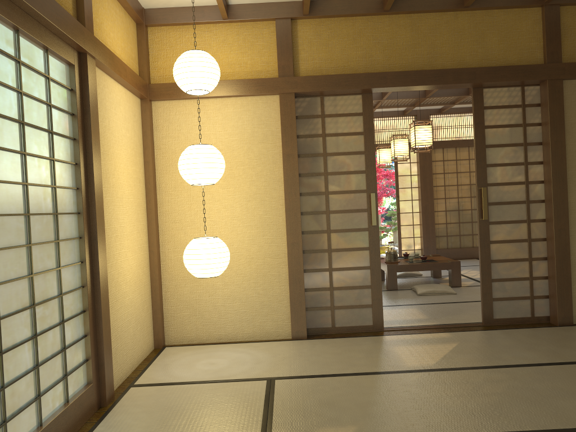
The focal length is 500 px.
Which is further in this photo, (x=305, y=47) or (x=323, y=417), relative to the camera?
(x=305, y=47)

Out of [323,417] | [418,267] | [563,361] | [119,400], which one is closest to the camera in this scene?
[323,417]

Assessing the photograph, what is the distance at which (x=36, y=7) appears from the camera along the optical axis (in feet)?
8.05

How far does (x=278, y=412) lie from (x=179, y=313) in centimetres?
192

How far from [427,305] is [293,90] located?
2.89 metres

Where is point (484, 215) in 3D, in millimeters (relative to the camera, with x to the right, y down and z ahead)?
(1820, -3, 4632)

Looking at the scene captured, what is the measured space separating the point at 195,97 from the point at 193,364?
2.30 metres

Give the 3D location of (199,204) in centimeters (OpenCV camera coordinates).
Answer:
(-80, -11, 455)

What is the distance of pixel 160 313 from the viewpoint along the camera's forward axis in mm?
4466

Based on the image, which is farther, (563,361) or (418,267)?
(418,267)

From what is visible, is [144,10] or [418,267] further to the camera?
[418,267]

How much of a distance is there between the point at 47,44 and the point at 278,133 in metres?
2.22

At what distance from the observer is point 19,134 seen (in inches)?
94.8

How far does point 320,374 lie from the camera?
352cm

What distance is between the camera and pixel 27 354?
2383mm

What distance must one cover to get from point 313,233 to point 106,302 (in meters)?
2.06

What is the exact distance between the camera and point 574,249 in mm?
4567

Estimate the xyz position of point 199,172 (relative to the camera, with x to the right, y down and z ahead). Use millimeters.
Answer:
(-659, -324, 3711)

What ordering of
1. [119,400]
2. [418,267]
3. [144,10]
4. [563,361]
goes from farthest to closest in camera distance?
[418,267] > [144,10] > [563,361] > [119,400]

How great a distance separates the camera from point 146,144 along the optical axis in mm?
4442

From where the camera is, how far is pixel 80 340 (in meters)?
2.95

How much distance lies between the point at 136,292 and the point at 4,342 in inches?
73.1

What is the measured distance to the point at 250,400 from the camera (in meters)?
3.11
